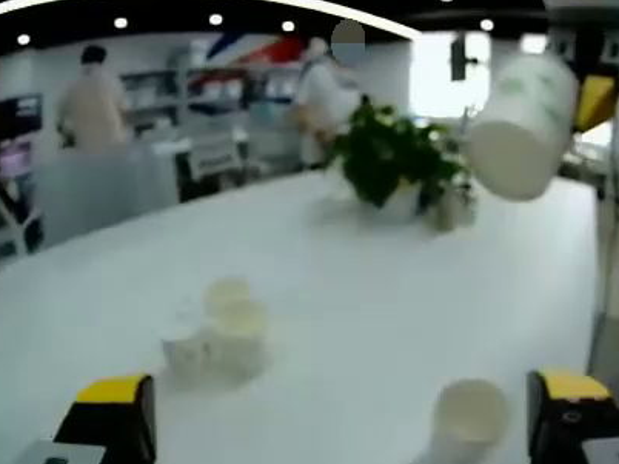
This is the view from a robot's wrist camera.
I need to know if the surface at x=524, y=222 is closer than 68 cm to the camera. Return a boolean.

false

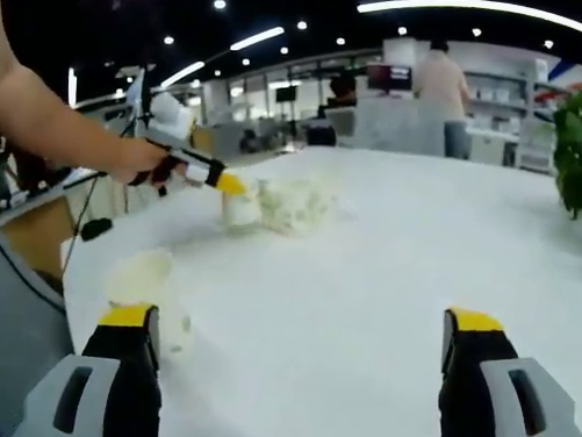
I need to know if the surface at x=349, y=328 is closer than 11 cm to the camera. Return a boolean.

false

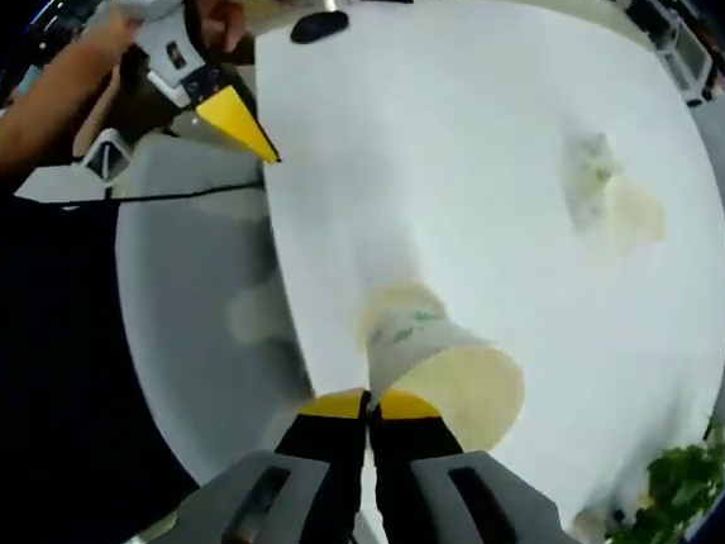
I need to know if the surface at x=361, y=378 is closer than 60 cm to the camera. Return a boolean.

true

